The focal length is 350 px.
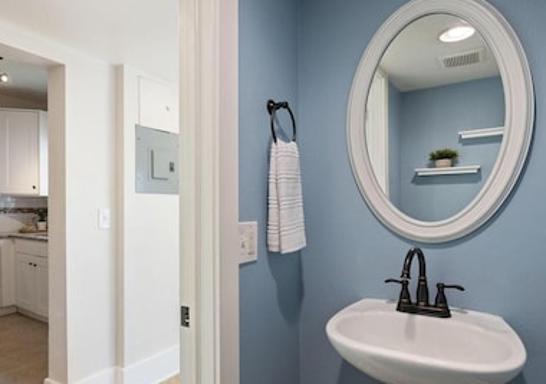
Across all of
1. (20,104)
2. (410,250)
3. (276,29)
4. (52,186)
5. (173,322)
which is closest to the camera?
(410,250)

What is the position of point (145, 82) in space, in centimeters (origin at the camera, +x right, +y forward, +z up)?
(-91, 257, 76)

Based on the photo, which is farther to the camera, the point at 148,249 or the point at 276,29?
the point at 148,249

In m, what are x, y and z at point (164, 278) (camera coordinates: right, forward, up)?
(-0.83, 2.57, -0.67)

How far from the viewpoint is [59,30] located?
1990 mm

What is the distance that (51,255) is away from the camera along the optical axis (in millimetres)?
2081

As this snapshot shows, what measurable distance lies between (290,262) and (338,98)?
0.69 meters

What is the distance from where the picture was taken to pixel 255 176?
122cm

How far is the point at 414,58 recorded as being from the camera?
1376 millimetres

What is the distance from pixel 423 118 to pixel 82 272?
6.75ft

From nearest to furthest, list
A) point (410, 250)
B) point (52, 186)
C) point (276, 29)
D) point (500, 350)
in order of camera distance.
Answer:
point (500, 350) < point (410, 250) < point (276, 29) < point (52, 186)

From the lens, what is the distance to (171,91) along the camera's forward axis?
2.77 metres

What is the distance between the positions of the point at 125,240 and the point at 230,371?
5.19 feet

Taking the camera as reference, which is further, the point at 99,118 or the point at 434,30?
the point at 99,118

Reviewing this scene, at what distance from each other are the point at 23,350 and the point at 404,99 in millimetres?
3588

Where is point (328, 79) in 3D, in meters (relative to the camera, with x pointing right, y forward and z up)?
(0.22, 1.50, 0.45)

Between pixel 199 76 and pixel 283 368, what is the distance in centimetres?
110

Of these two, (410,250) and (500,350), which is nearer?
(500,350)

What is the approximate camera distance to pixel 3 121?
12.6ft

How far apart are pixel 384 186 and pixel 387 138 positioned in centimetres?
19

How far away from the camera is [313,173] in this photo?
4.92ft

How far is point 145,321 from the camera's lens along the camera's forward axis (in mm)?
2399

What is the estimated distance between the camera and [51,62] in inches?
83.3
